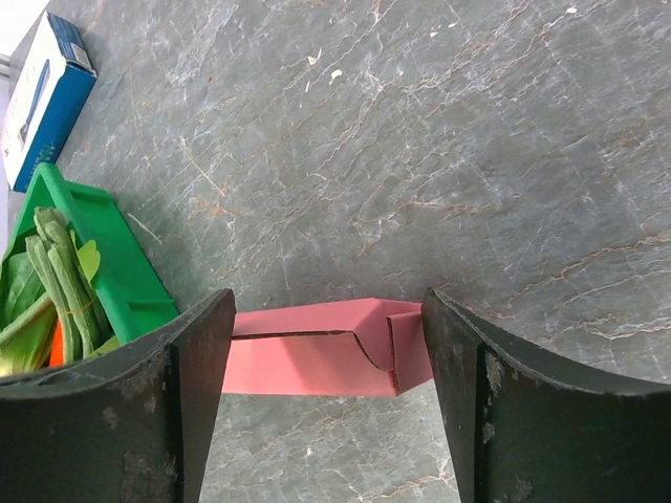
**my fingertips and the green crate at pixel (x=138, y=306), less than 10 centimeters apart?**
No

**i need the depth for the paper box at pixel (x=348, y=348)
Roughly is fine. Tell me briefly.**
Depth: 14 centimeters.

